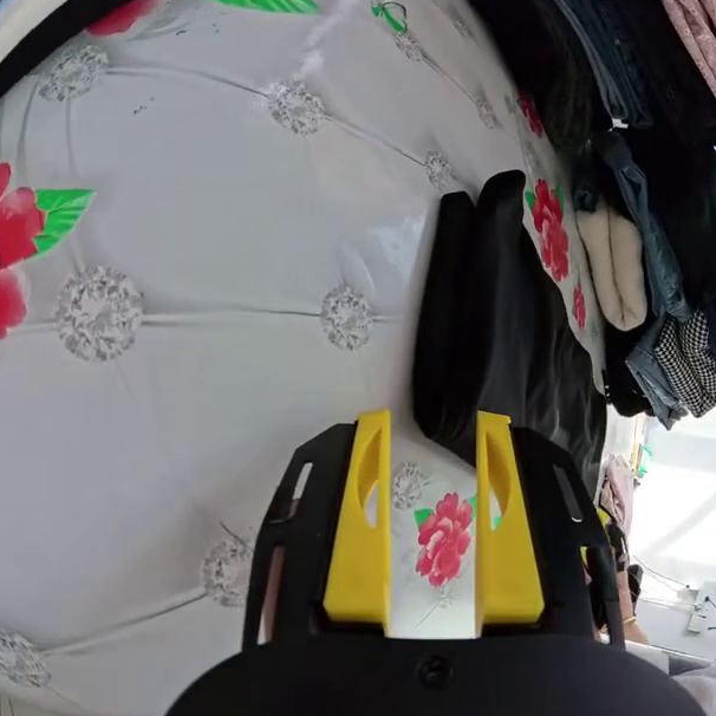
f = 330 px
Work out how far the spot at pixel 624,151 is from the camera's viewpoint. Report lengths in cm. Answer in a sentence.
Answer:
The range from the camera to the spot at pixel 624,151 is 36.3 centimeters.
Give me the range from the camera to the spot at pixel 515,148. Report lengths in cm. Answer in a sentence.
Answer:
The z-distance from the camera to the spot at pixel 515,148 is 32.4 centimeters.
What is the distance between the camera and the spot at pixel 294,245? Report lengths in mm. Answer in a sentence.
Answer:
The distance from the camera to the spot at pixel 294,245 is 161 millimeters.
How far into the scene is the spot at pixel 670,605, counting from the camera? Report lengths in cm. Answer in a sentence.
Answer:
The spot at pixel 670,605 has a depth from the camera of 91.6 centimeters.
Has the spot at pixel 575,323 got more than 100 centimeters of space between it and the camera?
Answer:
No
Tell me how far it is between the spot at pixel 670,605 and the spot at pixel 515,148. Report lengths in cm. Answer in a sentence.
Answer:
A straight line from the spot at pixel 670,605 to the spot at pixel 515,148 would be 228.5 centimeters long.
